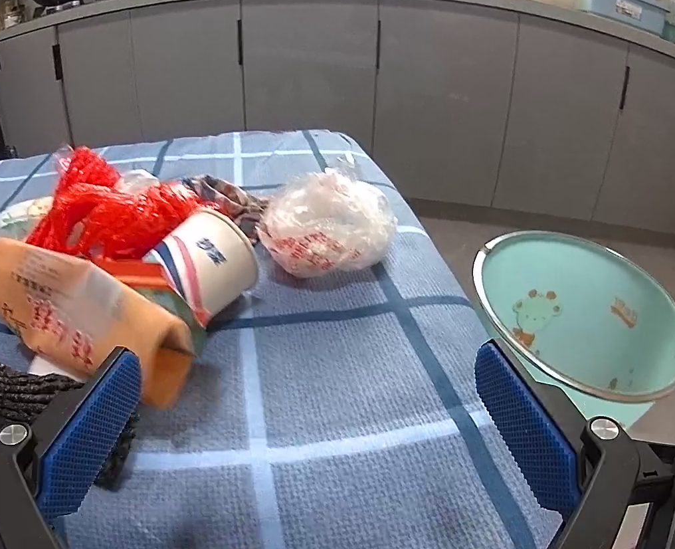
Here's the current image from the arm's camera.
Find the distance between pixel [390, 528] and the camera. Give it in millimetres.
It's roughly 156mm from the lens.
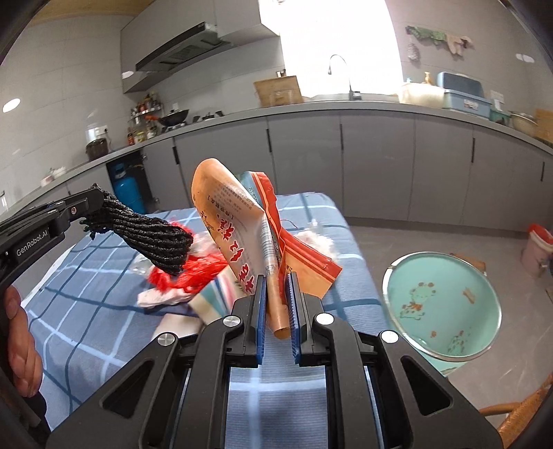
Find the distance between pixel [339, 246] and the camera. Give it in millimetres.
It's roughly 369mm from the lens.
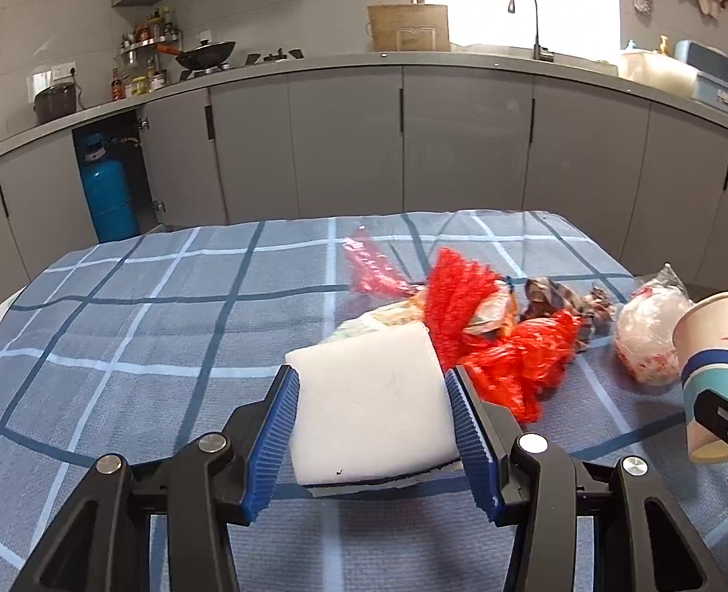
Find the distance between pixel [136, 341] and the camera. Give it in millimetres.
It's roughly 303mm from the lens.
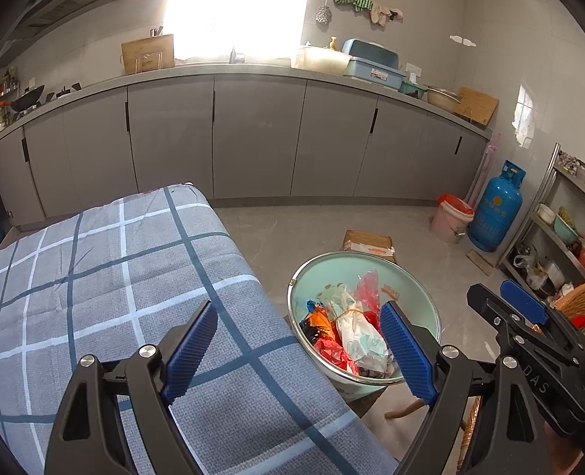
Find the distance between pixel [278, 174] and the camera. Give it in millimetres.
It's roughly 1221mm from the lens.
